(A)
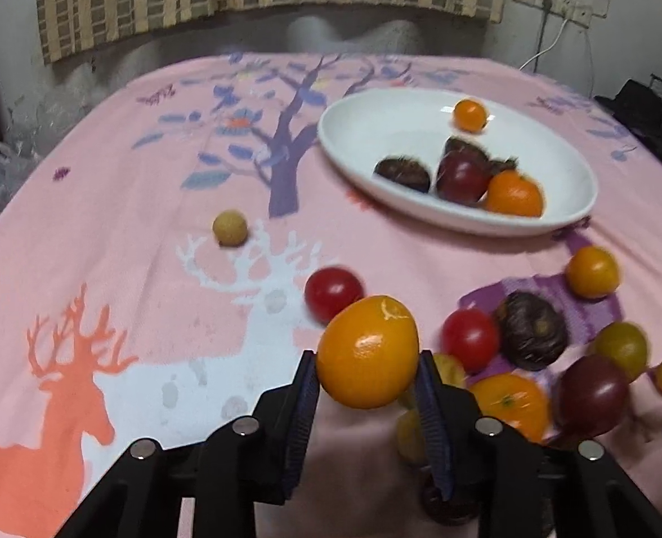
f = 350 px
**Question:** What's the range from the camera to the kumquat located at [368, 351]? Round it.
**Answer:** about 10 cm

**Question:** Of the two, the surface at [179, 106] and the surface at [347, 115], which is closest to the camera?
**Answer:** the surface at [347, 115]

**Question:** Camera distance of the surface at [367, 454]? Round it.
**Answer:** about 13 cm

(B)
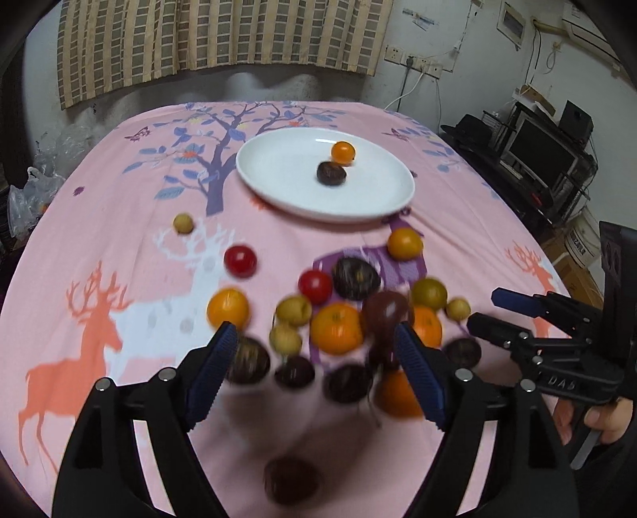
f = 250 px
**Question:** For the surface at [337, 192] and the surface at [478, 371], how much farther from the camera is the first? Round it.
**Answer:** about 14 cm

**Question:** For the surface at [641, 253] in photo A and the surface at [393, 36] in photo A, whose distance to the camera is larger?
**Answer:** the surface at [393, 36] in photo A

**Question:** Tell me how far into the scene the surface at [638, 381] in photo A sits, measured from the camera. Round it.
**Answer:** about 14 cm

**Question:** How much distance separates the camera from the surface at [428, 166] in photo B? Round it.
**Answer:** about 44 cm

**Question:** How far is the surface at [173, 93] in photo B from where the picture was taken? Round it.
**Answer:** about 72 cm

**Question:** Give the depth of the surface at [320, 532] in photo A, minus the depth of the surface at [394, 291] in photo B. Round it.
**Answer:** -5 cm

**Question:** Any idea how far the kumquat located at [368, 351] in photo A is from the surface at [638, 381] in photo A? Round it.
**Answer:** about 18 cm

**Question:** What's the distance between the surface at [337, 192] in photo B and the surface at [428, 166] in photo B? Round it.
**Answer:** about 26 cm

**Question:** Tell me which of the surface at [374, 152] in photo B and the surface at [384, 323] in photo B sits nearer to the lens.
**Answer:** the surface at [384, 323] in photo B

